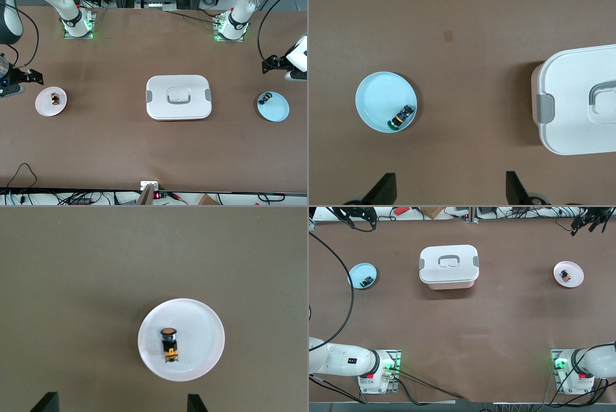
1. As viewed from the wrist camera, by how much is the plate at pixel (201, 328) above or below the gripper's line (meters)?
0.003 meters up
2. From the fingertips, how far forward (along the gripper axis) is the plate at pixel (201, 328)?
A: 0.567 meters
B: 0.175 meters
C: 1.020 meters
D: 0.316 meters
D
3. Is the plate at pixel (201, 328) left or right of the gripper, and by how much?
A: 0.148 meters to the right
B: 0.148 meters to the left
A
